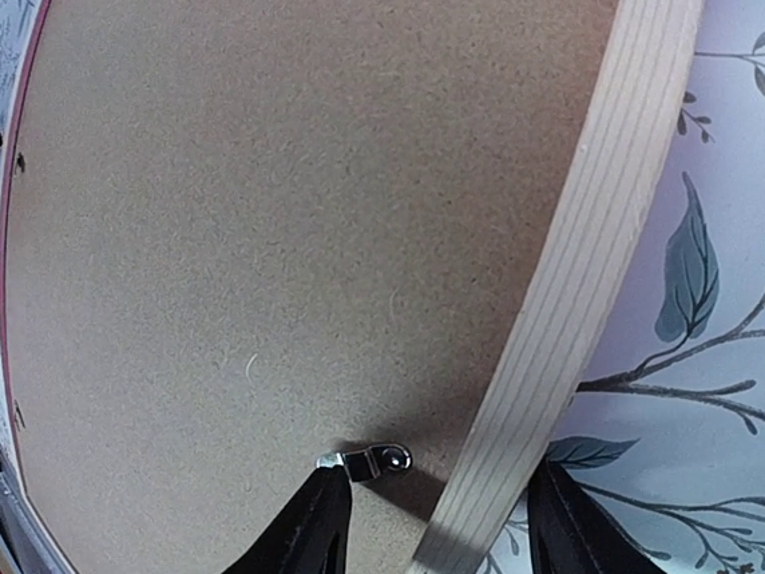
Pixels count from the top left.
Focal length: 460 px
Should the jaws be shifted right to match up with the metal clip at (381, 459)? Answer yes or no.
No
